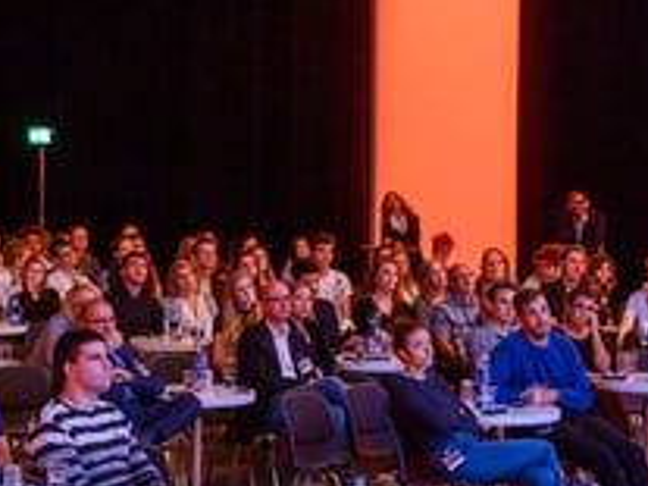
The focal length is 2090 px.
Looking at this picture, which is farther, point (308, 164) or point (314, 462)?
point (308, 164)

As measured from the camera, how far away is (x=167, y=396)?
370 inches

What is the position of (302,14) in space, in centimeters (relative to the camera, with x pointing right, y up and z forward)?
(-20, 210, 1934)

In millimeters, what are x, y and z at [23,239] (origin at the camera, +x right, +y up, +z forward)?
(-2067, 20, 14510)

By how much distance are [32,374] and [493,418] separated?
7.13ft

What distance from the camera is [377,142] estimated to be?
1914 cm

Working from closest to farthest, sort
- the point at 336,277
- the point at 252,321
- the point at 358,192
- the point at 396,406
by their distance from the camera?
the point at 396,406 → the point at 252,321 → the point at 336,277 → the point at 358,192

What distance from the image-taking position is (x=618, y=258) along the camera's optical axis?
1755 centimetres

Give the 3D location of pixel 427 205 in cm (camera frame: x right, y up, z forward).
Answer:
(93, 34, 1886)

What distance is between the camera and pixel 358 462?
8946mm

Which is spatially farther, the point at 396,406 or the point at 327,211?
the point at 327,211

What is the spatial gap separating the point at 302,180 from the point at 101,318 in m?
10.4

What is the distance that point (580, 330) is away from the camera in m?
11.0

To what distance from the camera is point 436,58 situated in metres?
18.8

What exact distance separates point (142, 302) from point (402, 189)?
714 centimetres

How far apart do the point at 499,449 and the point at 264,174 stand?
11.3m

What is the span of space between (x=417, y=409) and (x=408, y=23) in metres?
10.7

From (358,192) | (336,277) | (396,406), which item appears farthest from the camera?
(358,192)

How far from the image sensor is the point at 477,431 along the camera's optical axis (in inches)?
358

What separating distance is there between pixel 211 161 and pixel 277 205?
34.8 inches

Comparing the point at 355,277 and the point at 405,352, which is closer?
the point at 405,352

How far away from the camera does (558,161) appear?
1780 cm

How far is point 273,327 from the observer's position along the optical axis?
10.3 meters
